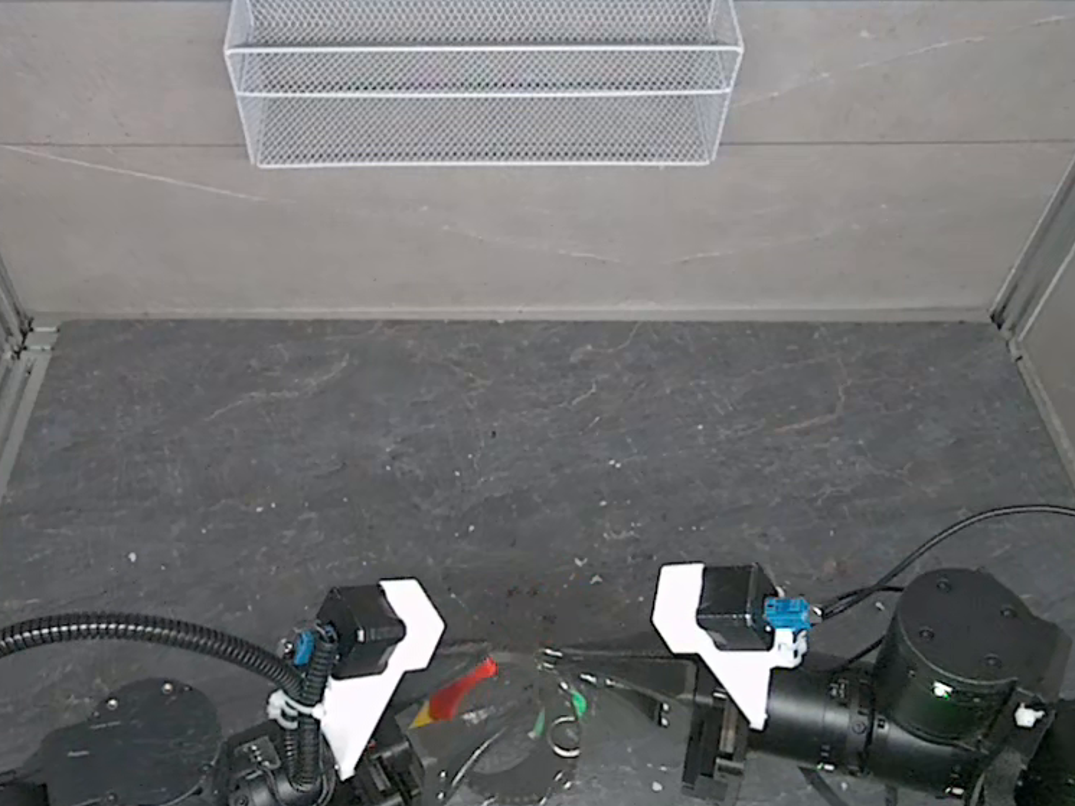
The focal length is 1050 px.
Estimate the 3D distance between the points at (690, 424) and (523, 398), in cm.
18.3
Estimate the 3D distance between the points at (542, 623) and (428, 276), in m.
0.45
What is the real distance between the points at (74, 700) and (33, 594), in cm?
12.5
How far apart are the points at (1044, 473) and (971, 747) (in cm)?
71.8
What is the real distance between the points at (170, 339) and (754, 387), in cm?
66.8
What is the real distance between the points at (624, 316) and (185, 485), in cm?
53.8
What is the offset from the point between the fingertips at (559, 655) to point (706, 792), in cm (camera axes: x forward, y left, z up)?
-3.6, -7.0, -6.0
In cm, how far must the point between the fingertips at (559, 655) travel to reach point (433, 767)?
10.6
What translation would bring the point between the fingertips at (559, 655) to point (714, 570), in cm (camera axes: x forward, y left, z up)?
-9.6, -6.0, 6.0
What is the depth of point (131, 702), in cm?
42.8
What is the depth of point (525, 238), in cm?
117.1
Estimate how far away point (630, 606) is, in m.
0.99
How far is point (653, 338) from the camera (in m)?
1.22
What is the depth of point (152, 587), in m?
1.01
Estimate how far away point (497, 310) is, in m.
1.26
